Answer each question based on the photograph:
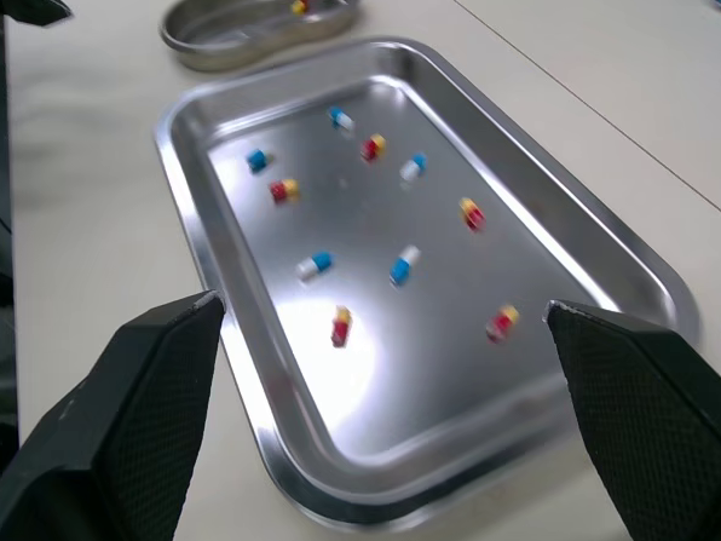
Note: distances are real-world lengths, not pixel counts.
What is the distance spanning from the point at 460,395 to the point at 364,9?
385mm

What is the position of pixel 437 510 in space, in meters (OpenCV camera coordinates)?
(0.028, 0.088, 0.170)

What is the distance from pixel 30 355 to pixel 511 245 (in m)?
0.273

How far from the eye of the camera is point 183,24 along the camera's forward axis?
416mm

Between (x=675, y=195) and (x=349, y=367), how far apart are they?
23.2 centimetres

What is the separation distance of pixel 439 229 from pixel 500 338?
0.255 ft

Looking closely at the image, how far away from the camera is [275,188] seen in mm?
305

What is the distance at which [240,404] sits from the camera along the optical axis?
0.223 m

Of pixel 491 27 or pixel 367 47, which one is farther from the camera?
pixel 491 27

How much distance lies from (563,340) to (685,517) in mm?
40

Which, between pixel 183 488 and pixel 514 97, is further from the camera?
pixel 514 97

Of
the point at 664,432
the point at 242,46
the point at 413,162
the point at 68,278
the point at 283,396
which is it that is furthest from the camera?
the point at 242,46

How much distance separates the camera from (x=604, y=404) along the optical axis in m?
0.082

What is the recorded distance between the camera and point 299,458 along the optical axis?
193 mm

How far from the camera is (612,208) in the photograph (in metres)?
0.291

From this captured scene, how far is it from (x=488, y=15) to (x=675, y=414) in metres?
0.465

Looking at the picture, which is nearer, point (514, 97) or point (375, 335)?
point (375, 335)

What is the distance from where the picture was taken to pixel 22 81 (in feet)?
1.310

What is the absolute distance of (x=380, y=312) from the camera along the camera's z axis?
25.3 cm

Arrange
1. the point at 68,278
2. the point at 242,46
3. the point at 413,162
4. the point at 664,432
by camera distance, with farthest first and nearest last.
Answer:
the point at 242,46
the point at 413,162
the point at 68,278
the point at 664,432

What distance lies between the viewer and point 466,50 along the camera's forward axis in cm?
40.8

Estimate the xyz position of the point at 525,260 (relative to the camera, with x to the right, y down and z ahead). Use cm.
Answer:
(9.3, -0.5, 26.9)

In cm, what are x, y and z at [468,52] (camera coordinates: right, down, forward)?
(9.2, -18.7, 40.6)
